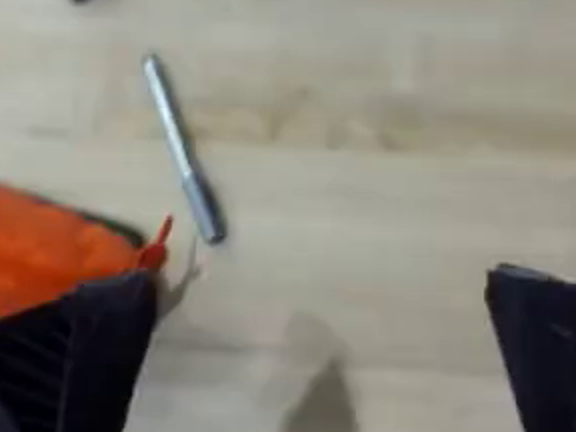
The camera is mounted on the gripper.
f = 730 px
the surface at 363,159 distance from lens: 17.9 in.
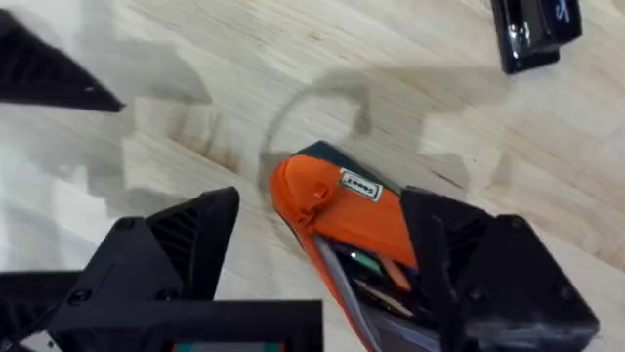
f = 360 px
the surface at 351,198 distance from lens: 10.8 in.
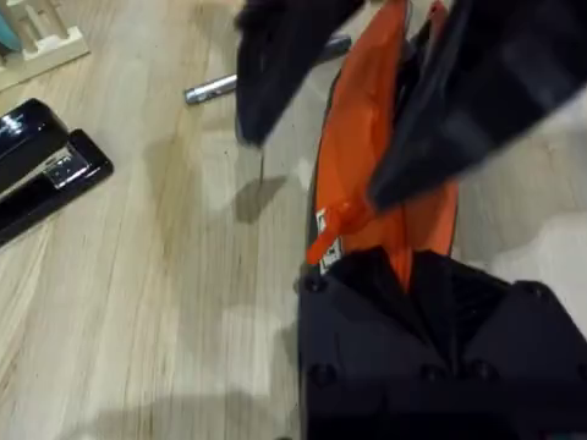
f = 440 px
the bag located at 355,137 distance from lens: 8.5 in.
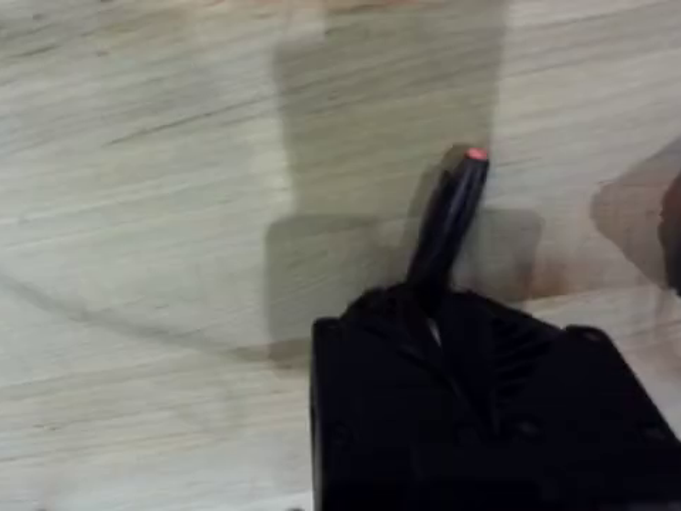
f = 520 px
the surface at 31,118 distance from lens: 6.4 in.
